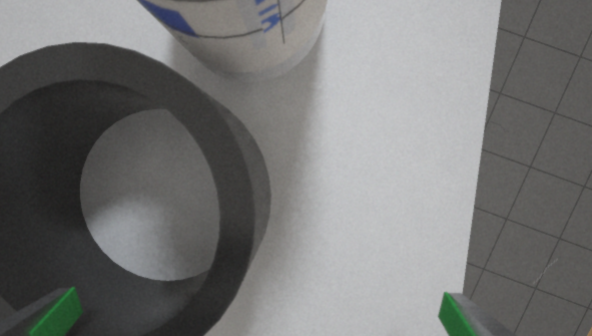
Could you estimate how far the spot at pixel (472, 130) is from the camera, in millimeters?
The camera is 131 mm from the spot at pixel (472, 130).
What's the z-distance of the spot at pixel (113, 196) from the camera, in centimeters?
Close to 13.3 cm.
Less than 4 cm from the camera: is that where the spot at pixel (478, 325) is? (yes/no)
No.
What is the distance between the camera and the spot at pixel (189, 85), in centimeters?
I'd estimate 8.4 cm.
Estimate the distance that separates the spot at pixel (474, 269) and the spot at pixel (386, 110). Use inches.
Straight line: 3.1 in.
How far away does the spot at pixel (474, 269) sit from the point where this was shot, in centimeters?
Around 13.4 cm.
